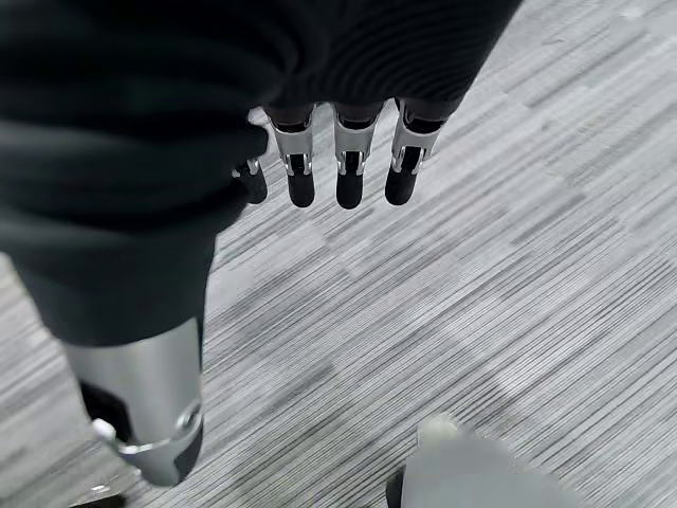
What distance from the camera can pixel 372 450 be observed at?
0.56 metres

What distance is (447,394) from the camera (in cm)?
56.7

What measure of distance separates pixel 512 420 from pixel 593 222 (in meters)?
0.40

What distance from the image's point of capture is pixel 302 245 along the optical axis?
2.371 ft

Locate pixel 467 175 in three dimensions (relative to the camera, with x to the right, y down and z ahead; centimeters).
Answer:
(31.0, -20.3, 71.2)

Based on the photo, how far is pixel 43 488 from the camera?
626mm

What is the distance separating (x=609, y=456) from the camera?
49.5 centimetres

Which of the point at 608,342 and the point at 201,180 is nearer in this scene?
the point at 201,180

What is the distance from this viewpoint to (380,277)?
66.3cm

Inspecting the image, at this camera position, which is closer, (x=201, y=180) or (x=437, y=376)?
(x=201, y=180)

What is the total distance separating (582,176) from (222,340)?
0.79m

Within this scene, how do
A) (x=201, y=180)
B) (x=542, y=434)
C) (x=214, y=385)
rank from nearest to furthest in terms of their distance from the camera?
1. (x=201, y=180)
2. (x=542, y=434)
3. (x=214, y=385)

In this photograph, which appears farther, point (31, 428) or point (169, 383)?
point (31, 428)

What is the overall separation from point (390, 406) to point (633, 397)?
0.38m

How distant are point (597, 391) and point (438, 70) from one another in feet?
2.16

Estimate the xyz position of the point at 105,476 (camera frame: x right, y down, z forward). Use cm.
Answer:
(-40.3, 38.5, 61.8)

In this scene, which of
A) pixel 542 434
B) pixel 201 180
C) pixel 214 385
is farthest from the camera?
pixel 214 385

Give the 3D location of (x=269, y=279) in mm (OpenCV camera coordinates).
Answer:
(-113, 21, 707)

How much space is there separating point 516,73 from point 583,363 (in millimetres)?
665

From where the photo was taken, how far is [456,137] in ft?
2.47

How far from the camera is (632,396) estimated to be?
1.698ft

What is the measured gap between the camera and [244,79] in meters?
0.05

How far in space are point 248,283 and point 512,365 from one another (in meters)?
0.52
